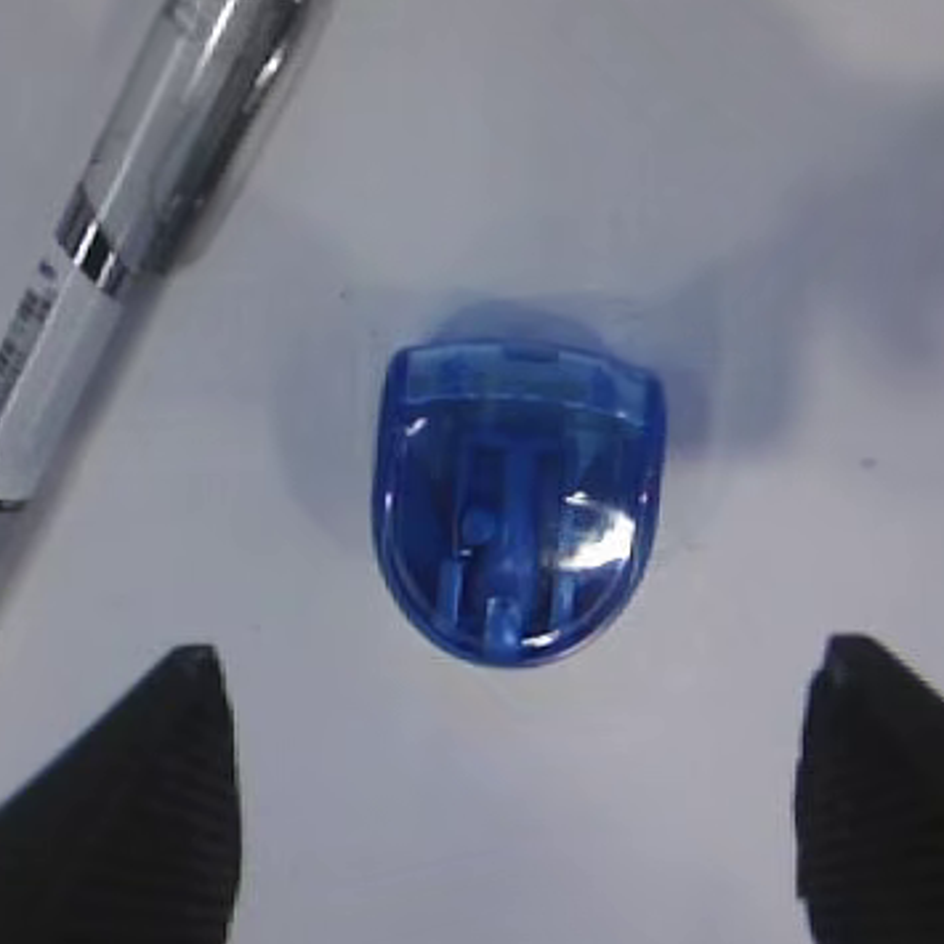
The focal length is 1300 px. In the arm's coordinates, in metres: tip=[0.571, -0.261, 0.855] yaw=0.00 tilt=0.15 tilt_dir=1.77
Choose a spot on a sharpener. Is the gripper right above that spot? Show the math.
Sharpener: at (517, 498)
Going straight down, the gripper lands at: (510, 508)
Error right in the picture: about 0.001 m
Error up in the picture: about 0.001 m
Picture right, in the arm's axes = (cos(yaw), sin(yaw)) = (cos(0.00), sin(0.00)) = (1.000, 0.000)
Picture up, in the arm's axes = (-sin(yaw), cos(yaw)) = (0.000, 1.000)
Move = error right * picture right + error up * picture up = 0.001 * (1.000, 0.000) + 0.001 * (0.000, 1.000) = (0.001, 0.001) m
Target = tip + move = (0.571, -0.261) + (0.001, 0.001) = (0.572, -0.260) m
Length of the move = sqrt(0.001^2 + 0.001^2) = 0.001 m
Lined up (within 0.02 m)? 0.001 < 0.02, so yes
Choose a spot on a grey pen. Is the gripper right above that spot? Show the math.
Grey pen: at (94, 325)
Going straight down, the gripper lands at: (510, 508)
Error right in the picture: about -0.053 m
Error up in the picture: about 0.021 m
Picture right, in the arm's axes = (cos(yaw), sin(yaw)) = (cos(0.00), sin(0.00)) = (1.000, 0.000)
Picture up, in the arm's axes = (-sin(yaw), cos(yaw)) = (0.000, 1.000)
Move = error right * picture right + error up * picture up = -0.053 * (1.000, 0.000) + 0.021 * (0.000, 1.000) = (-0.053, 0.021) m
Target = tip + move = (0.571, -0.261) + (-0.053, 0.021) = (0.518, -0.240) m
Length of the move = sqrt((-0.053)^2 + 0.021^2) = 0.057 m
Lined up (within 0.02 m)? 0.057 >= 0.02, so no
